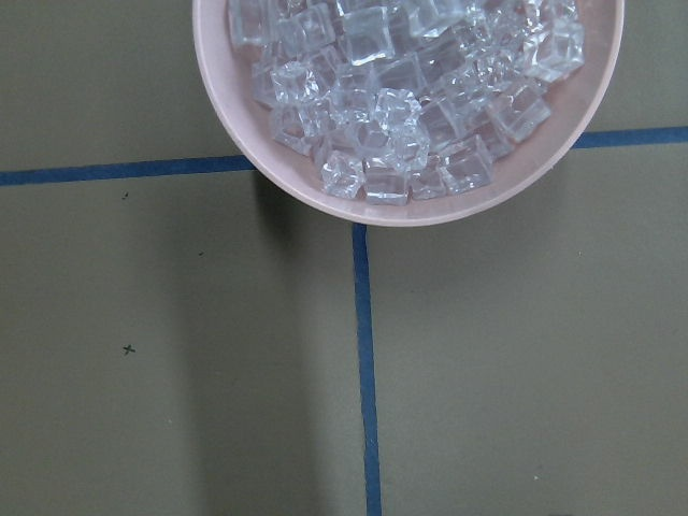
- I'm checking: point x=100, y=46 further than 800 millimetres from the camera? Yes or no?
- no
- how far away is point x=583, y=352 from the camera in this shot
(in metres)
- 0.34 metres
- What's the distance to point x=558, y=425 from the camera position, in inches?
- 13 inches
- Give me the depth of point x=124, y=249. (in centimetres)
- 35 centimetres
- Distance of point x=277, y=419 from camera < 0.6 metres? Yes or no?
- yes
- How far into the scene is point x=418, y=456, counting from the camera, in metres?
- 0.35 metres
